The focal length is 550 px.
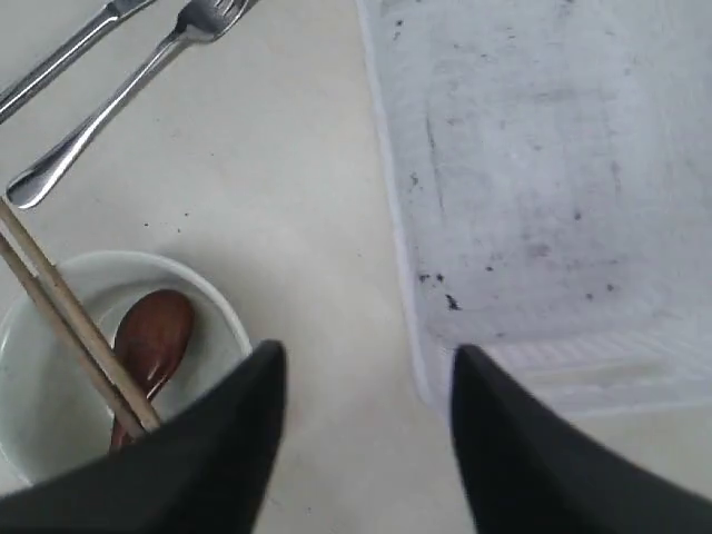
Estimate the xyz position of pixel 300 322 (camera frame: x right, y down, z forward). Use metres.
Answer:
(-0.030, 0.042, 0.299)

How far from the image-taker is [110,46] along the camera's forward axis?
0.314 m

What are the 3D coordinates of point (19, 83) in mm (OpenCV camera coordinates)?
(-192, -93, 316)

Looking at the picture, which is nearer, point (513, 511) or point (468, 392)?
point (513, 511)

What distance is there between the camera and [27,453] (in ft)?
0.850

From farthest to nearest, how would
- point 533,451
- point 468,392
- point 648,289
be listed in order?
1. point 648,289
2. point 468,392
3. point 533,451

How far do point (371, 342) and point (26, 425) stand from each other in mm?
172

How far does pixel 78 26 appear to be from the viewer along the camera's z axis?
0.315m

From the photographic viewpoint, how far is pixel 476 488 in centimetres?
10.0

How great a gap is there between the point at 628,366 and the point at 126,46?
1.058 ft

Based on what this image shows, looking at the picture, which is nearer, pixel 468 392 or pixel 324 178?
pixel 468 392

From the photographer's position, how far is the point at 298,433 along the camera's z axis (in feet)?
0.977

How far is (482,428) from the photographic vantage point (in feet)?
0.313

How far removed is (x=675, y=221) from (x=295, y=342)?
208 mm

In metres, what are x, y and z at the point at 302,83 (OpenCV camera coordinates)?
(-0.029, -0.090, 0.304)

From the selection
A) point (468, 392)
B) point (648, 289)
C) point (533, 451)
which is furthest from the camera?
point (648, 289)

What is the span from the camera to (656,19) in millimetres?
290

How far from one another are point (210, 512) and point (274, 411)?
0.040 meters

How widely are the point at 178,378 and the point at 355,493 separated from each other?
0.371ft

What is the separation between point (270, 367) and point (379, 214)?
20.1cm

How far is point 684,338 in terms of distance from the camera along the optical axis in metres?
0.282

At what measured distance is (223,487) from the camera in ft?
0.239

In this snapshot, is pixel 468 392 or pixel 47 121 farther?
pixel 47 121
